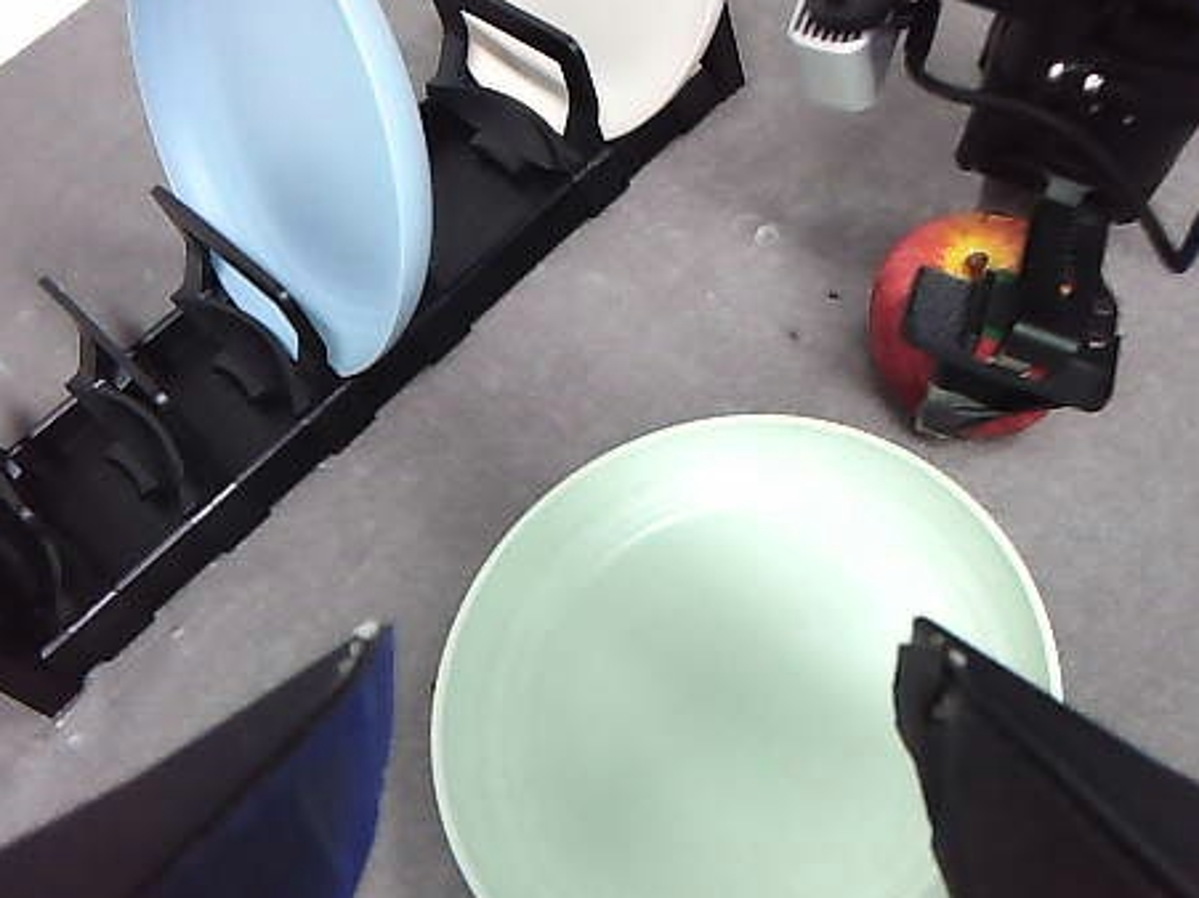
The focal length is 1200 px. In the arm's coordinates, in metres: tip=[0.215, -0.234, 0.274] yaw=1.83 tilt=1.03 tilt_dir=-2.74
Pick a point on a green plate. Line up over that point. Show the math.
Green plate: at (737, 721)
Going straight down, the gripper lands: below the image
Error right in the image ≈ -0.033 m
Error up in the image ≈ 0.104 m
Image right, in the arm's axes = (cos(yaw), sin(yaw)) = (cos(1.83), sin(1.83)) = (-0.256, 0.967)
Image up, in the arm's axes = (-sin(yaw), cos(yaw)) = (-0.967, -0.256)
Move = error right × image right + error up × image up = -0.033 × (-0.256, 0.967) + 0.104 × (-0.967, -0.256) = (-0.092, -0.059) m
Goal = tip + move = (0.215, -0.234) + (-0.092, -0.059) = (0.123, -0.293) m
Distance to move = √((-0.092)² + (-0.059)²) = 0.109 m
Lined up before moving (within 0.02 m)? 0.109 ≥ 0.02, so no
